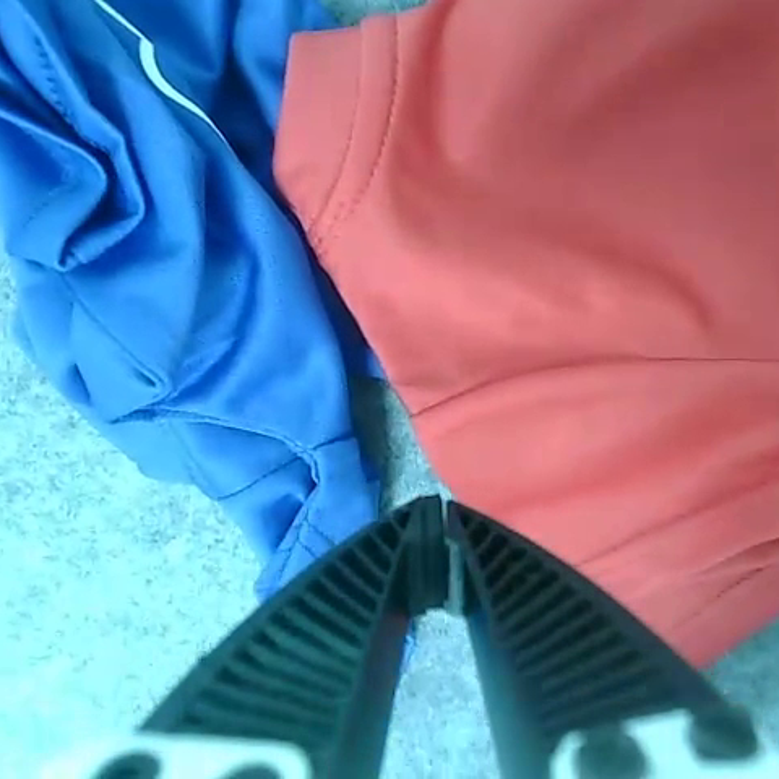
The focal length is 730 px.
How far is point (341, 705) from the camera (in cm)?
8.3
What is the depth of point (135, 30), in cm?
17.7
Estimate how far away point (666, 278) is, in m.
0.203
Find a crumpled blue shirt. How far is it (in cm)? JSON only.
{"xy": [150, 244], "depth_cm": 16.2}
